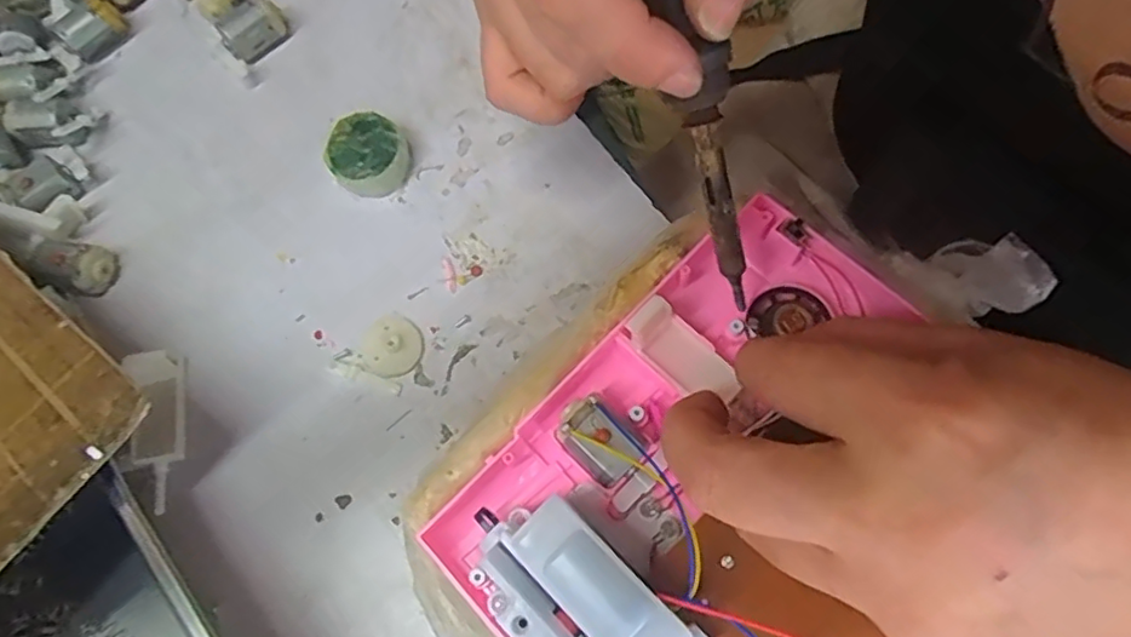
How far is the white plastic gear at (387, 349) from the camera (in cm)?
27.2
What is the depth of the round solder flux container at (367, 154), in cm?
29.5
